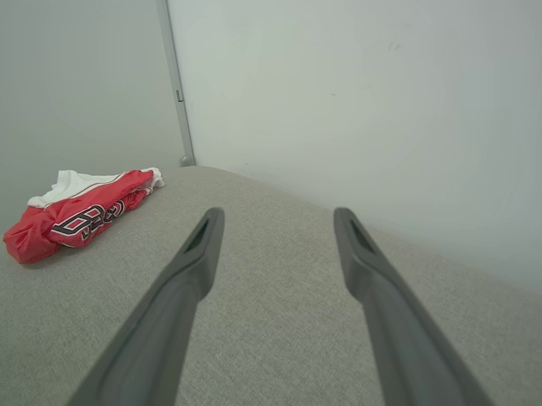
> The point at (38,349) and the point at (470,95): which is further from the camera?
point at (470,95)
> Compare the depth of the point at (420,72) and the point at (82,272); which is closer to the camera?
point at (82,272)
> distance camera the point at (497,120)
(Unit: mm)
401
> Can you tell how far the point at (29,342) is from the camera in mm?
266
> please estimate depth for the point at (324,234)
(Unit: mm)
408
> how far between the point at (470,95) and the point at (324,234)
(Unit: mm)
312
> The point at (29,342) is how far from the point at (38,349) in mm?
16
